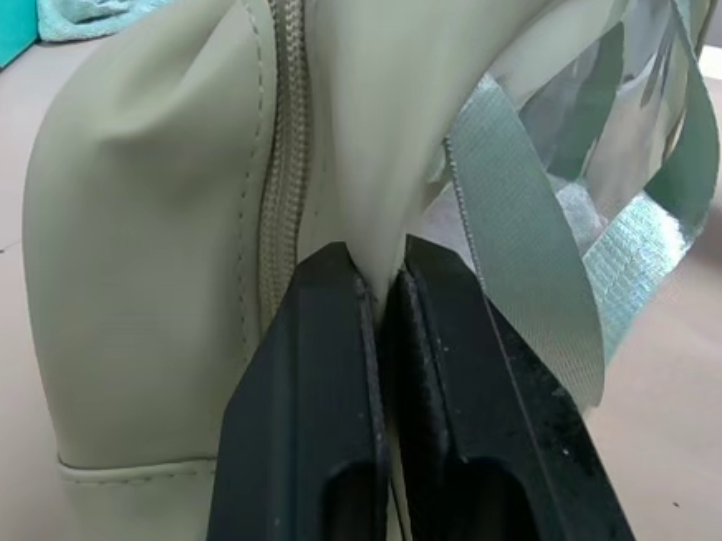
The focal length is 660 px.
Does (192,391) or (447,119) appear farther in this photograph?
(192,391)

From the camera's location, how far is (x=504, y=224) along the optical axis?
0.111 meters

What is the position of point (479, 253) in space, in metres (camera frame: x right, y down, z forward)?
(0.020, -0.003, 0.111)

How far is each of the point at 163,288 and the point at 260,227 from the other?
19mm

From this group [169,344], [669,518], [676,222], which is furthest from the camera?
[676,222]

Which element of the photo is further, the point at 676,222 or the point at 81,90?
the point at 676,222

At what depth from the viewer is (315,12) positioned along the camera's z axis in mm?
96

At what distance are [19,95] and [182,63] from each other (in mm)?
396

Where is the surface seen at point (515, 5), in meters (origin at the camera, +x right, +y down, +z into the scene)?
(0.024, -0.041, 0.099)

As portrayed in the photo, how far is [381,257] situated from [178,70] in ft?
0.155

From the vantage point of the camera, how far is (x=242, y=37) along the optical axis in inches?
3.81

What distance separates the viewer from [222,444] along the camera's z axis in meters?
0.066

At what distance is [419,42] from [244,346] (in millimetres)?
58

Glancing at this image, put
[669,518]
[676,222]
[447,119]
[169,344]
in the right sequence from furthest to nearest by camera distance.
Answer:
[676,222] → [669,518] → [169,344] → [447,119]

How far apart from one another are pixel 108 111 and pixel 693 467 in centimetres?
21.6

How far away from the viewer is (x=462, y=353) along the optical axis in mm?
69

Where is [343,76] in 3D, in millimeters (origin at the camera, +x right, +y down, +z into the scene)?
(-2, -28, 92)

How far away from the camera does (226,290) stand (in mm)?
109

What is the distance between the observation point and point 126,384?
0.371ft

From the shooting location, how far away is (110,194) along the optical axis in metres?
0.100

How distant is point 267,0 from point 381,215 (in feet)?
0.134

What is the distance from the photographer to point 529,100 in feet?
0.423
